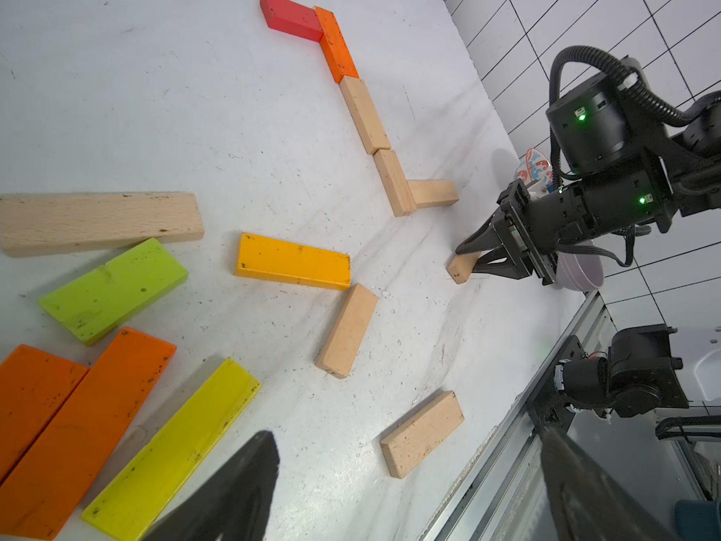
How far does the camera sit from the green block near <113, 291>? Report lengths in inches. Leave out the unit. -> 7.7
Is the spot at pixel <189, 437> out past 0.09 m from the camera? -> yep
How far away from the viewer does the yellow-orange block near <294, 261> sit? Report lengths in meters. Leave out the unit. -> 0.255
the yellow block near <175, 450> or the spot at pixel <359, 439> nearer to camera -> yellow block near <175, 450>
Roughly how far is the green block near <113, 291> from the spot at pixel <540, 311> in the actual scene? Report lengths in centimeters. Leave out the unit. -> 50.7
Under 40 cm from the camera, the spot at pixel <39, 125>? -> yep
